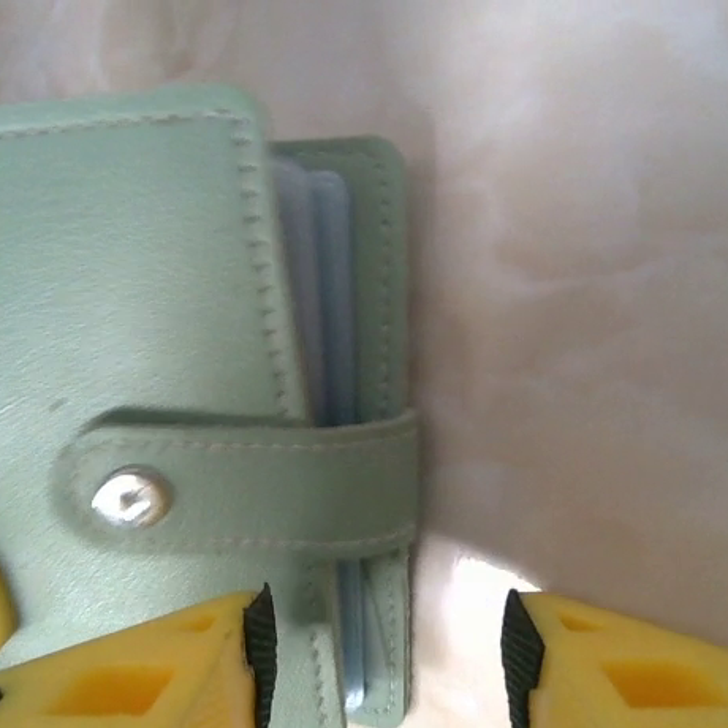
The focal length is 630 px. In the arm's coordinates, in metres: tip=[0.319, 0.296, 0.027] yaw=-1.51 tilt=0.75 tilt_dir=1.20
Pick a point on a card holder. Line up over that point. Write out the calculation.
Card holder: pixel (87, 315)
Spot straight below the gripper: (452, 581)
Offset right in the picture ≈ -0.032 m
Offset up in the picture ≈ 0.046 m
Picture right, in the arm's axes = (cos(yaw), sin(yaw)) = (cos(-1.51), sin(-1.51)) = (0.061, -0.998)
Picture up, in the arm's axes = (-sin(yaw), cos(yaw)) = (0.998, 0.061)
Move = offset right × picture right + offset up × picture up = -0.032 × (0.061, -0.998) + 0.046 × (0.998, 0.061) = (0.044, 0.035) m
Target = tip + move = (0.319, 0.296) + (0.044, 0.035) = (0.363, 0.331) m
Distance to move = √(0.044² + 0.035²) = 0.056 m
Lined up before moving (within 0.02 m)? 0.056 ≥ 0.02, so no
